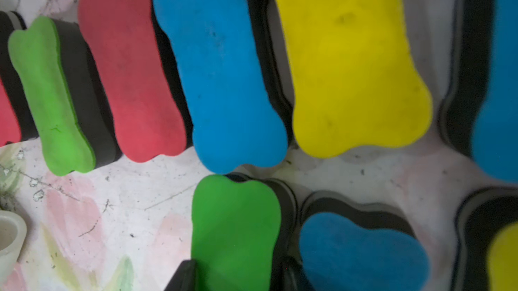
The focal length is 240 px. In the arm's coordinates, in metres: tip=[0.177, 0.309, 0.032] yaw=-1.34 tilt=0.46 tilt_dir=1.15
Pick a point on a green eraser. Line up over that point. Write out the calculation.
Green eraser: pixel (235, 214)
Spot straight below the gripper: (236, 271)
Offset right in the picture ≈ 0.001 m
Offset up in the picture ≈ 0.025 m
Picture right, in the arm's axes = (cos(yaw), sin(yaw)) = (cos(-1.34), sin(-1.34)) = (0.229, -0.973)
Picture up, in the arm's axes = (-sin(yaw), cos(yaw)) = (0.973, 0.229)
Move = offset right · picture right + offset up · picture up = 0.001 · (0.229, -0.973) + 0.025 · (0.973, 0.229) = (0.025, 0.005) m
New position = tip + move = (0.177, 0.309) + (0.025, 0.005) = (0.202, 0.314) m
Length of the move = √(0.025² + 0.005²) = 0.025 m
Lined up before the move (within 0.02 m)? 0.025 ≥ 0.02, so no
